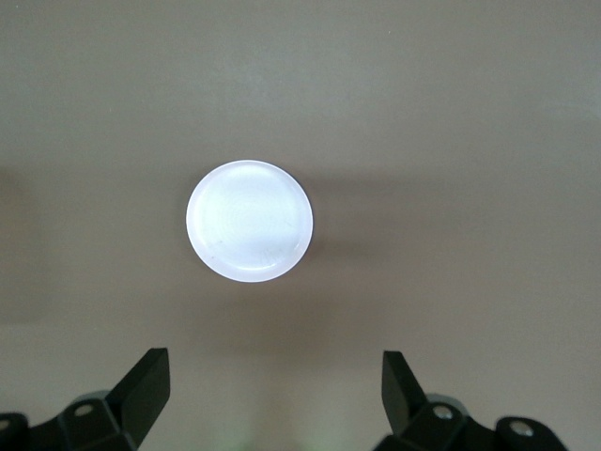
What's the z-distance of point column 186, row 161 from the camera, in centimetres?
52 cm.
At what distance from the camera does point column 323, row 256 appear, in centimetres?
57 cm.
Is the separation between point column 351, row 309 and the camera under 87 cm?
Yes.
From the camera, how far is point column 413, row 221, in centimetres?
55 cm.
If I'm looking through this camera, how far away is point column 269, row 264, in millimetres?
566 mm.
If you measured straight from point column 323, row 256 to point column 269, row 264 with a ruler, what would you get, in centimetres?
8 cm.
